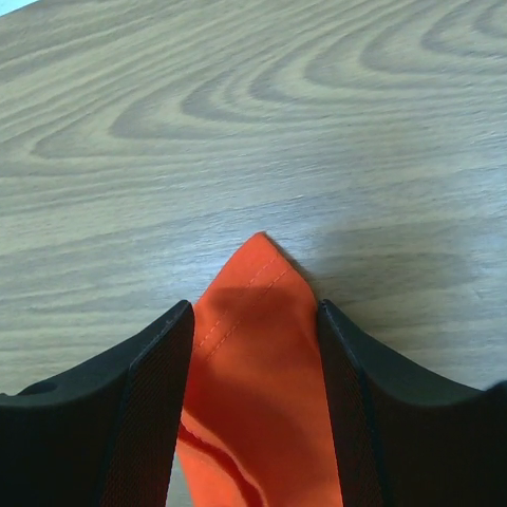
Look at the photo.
Determine whether the orange cloth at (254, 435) is within 2 cm of the end-effector fingertips.
Answer: No.
